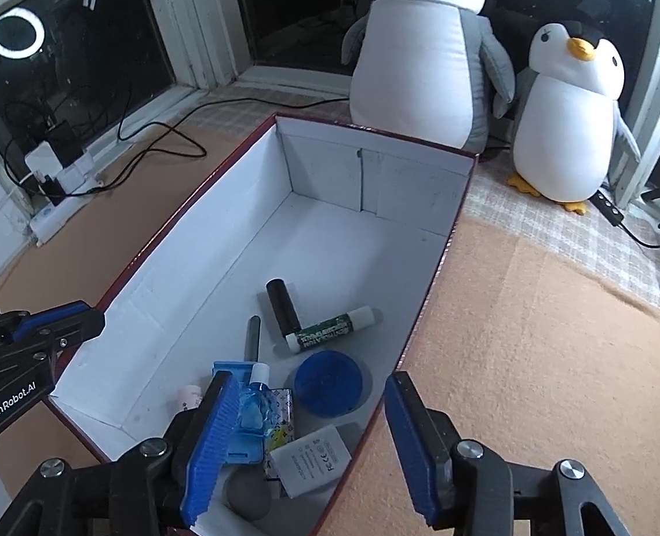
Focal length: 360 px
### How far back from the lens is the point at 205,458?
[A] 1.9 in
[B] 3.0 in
[B] 3.0 in

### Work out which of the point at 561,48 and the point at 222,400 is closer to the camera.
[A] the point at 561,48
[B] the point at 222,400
[B] the point at 222,400

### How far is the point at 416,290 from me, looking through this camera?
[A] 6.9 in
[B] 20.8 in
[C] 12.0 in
[C] 12.0 in

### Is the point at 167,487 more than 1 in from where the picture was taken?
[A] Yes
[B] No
[A] Yes

